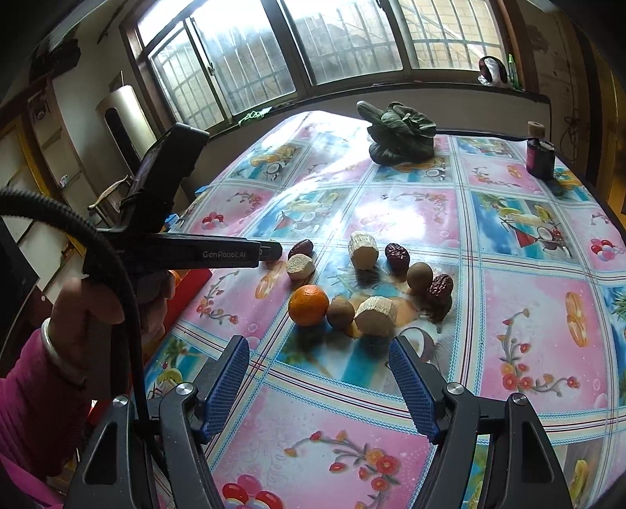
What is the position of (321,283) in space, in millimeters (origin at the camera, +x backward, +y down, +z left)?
(-227, 5, -6)

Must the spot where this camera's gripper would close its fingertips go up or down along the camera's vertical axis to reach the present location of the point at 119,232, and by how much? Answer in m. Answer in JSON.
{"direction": "up", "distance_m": 0.063}

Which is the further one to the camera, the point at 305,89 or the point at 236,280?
the point at 305,89

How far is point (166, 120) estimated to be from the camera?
147.0cm

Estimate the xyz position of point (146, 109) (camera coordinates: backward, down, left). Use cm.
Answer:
(-128.7, -143.8, 143.5)

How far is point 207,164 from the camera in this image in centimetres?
162.0

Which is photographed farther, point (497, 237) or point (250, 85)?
point (250, 85)

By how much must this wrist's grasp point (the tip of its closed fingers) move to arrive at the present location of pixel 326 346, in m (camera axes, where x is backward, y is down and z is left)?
(-0.050, 0.015, -0.008)

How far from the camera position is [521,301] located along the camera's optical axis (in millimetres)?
142

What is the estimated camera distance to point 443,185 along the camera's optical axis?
284 millimetres

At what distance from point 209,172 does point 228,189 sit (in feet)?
5.149

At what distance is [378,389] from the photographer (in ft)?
0.470

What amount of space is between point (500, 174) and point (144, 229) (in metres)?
0.448

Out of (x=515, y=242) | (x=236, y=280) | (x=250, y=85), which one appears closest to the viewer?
(x=515, y=242)

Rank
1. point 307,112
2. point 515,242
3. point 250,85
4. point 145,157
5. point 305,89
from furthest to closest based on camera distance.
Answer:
point 250,85
point 305,89
point 307,112
point 515,242
point 145,157

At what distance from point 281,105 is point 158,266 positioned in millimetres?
1484

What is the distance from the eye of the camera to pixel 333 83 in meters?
1.059

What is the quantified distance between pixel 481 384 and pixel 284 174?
1.461 feet

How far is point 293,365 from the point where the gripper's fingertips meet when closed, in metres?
0.057

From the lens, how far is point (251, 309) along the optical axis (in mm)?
230

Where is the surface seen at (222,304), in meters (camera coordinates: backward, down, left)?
(-0.248, 0.029, 0.101)

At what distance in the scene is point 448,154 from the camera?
35.7cm

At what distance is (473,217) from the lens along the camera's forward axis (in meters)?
0.222

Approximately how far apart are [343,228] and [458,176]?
206mm

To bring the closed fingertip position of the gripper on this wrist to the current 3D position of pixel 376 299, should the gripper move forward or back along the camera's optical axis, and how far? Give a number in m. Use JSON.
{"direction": "forward", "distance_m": 0.032}

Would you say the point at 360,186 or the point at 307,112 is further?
the point at 307,112

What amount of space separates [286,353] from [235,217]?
29.2 cm
